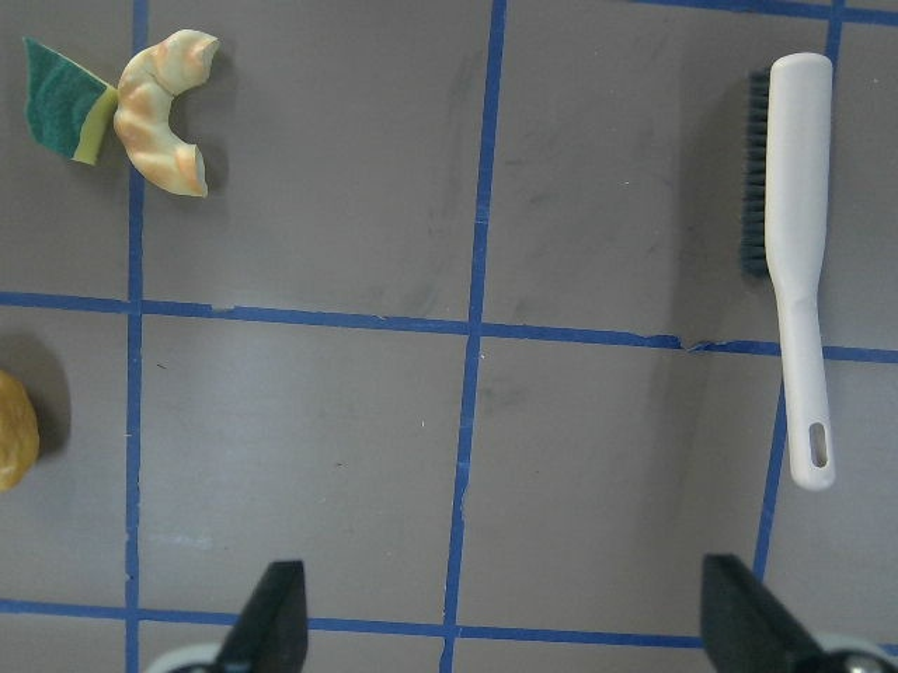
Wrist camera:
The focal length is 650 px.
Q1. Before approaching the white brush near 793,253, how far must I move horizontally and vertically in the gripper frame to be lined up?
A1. 20.4 cm right / 8.5 cm up

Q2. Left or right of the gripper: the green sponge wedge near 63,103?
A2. Left

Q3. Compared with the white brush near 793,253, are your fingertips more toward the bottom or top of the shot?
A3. Bottom

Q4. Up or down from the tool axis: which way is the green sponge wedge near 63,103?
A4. Up

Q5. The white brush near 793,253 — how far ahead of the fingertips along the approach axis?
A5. 26.7 cm

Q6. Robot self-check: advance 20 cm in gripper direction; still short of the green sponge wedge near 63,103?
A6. Yes

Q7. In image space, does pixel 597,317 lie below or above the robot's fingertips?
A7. Above

